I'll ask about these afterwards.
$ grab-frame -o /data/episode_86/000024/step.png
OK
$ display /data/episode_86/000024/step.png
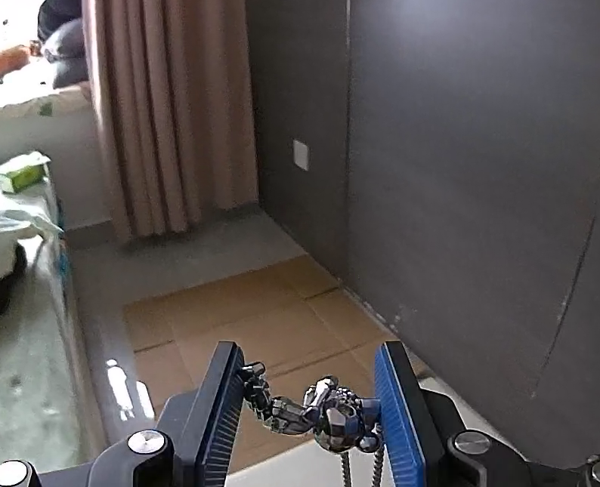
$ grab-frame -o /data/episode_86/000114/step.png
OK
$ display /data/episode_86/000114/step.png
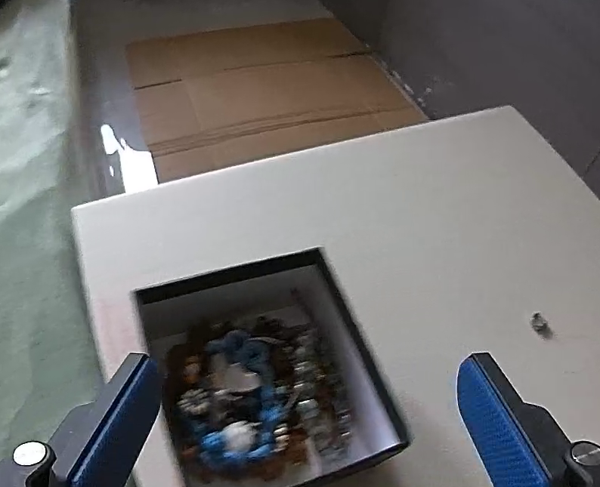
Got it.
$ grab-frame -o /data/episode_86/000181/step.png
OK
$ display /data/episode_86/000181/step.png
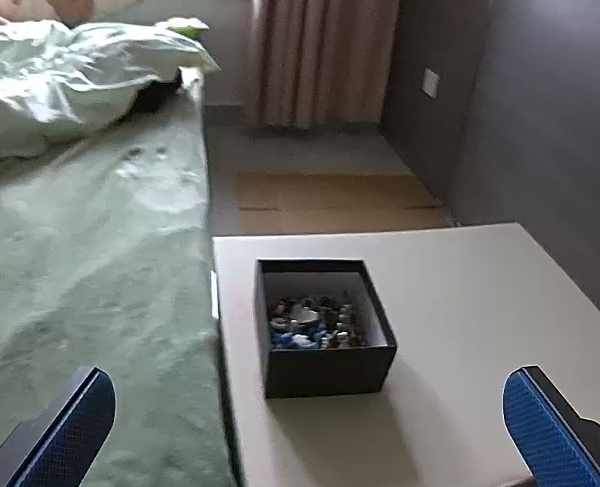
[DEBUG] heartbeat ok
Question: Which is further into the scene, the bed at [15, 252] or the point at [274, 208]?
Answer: point at [274, 208]

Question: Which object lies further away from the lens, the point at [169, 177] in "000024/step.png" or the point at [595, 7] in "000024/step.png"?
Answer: point at [169, 177] in "000024/step.png"

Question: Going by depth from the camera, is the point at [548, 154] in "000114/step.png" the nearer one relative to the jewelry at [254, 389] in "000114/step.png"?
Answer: No

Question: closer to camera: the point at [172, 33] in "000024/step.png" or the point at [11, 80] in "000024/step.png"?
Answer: point at [172, 33] in "000024/step.png"

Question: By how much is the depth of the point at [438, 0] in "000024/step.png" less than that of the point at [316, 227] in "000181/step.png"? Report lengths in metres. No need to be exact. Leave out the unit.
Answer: 0.6

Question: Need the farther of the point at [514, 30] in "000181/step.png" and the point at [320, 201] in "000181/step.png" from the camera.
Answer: point at [320, 201] in "000181/step.png"

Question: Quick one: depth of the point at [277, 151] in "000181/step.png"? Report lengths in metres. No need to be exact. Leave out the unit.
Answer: 1.8

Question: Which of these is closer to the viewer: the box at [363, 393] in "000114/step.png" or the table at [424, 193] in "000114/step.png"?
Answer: box

